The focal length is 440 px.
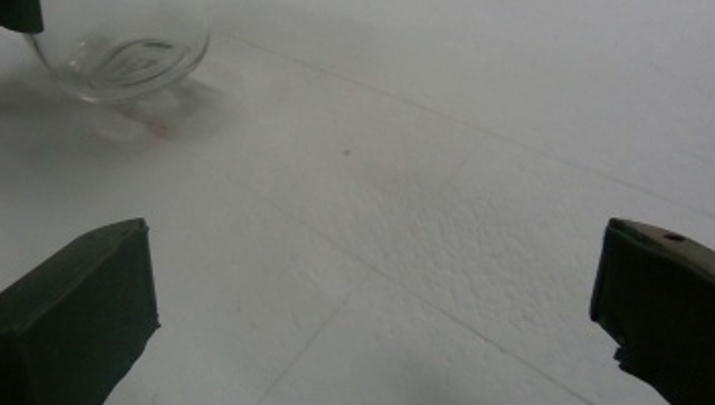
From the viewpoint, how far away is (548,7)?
290mm

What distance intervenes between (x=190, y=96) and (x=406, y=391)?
21.3 cm

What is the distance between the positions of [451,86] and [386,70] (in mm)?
41

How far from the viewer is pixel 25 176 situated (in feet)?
0.78

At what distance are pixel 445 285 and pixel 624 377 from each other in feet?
0.21

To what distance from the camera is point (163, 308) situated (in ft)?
0.58

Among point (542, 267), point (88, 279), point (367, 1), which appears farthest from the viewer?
point (367, 1)

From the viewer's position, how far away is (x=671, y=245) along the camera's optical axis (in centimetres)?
8.0

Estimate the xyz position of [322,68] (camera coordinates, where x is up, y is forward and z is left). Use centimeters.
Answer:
(8.3, 27.3, 2.2)

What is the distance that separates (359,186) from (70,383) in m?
0.16

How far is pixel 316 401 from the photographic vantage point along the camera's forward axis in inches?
5.94

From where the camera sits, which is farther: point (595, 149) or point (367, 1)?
point (367, 1)

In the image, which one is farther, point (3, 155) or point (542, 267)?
point (3, 155)

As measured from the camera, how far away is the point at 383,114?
0.24 meters

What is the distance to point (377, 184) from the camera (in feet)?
0.69

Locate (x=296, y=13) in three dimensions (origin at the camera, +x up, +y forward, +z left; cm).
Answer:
(13.8, 32.1, 4.5)

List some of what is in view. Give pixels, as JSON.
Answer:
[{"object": "clear glass jar", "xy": [119, 31]}]

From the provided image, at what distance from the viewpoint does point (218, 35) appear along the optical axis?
314 millimetres
